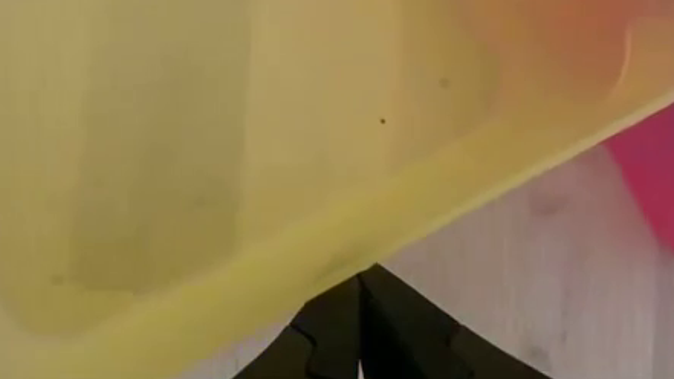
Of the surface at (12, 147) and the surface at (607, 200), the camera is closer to the surface at (12, 147).
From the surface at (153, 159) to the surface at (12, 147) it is 41 mm.
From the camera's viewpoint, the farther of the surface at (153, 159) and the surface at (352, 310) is the surface at (153, 159).
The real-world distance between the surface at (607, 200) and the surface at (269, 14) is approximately 130 mm.
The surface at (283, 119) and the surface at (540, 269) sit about 99 mm from each other.
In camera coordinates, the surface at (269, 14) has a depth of 158 mm.
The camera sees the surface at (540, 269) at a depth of 170 mm.
